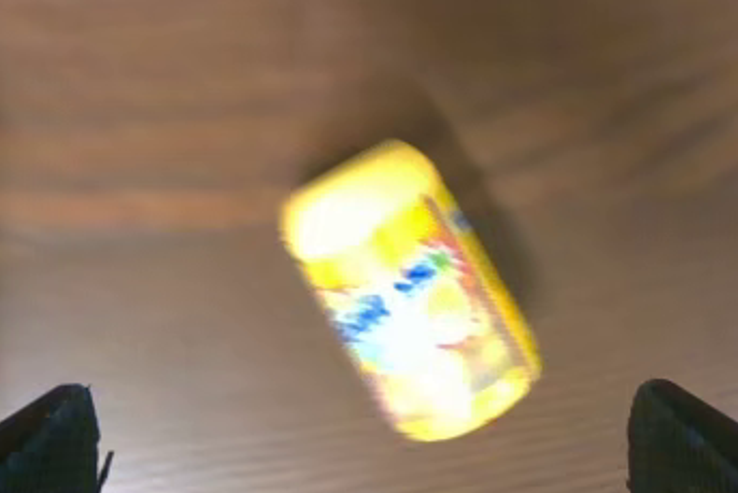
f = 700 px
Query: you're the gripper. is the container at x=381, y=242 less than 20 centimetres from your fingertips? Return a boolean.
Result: true
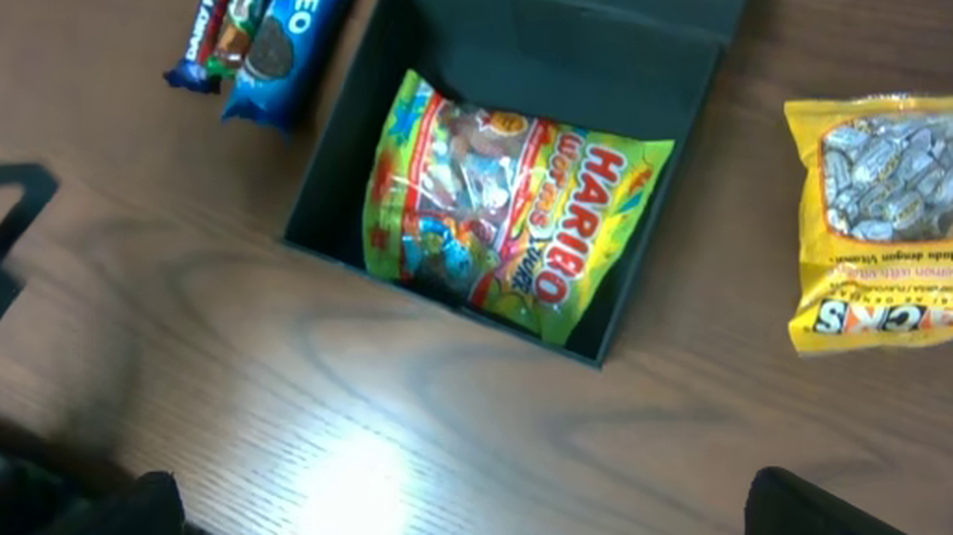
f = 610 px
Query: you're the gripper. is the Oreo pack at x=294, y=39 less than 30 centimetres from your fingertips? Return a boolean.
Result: false
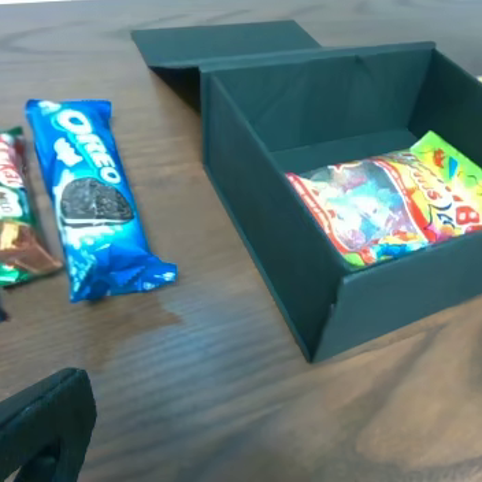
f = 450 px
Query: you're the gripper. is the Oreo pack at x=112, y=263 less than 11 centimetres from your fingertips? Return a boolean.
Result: false
